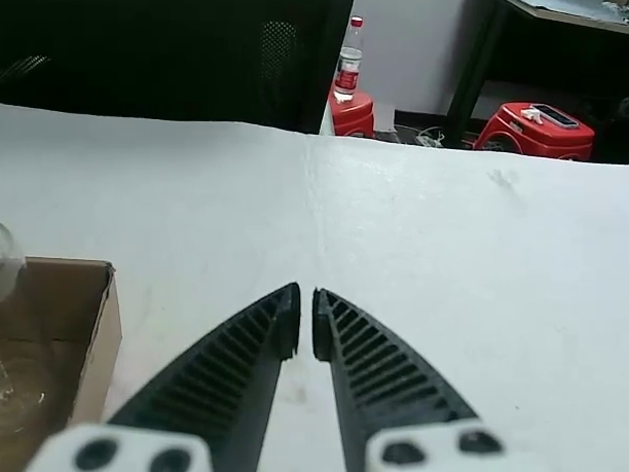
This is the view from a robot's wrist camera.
> For this image, determine the depth of the spot at pixel (333, 216). I need it in centimetres. Answer in JSON.
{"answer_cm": 35.8}
> Report the depth value at the spot at pixel (490, 339). I need it in centimetres. Answer in JSON.
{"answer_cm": 28.0}
> Depth to the spot at pixel (496, 236), please. I need it in centimetres. Answer in JSON.
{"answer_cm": 37.2}
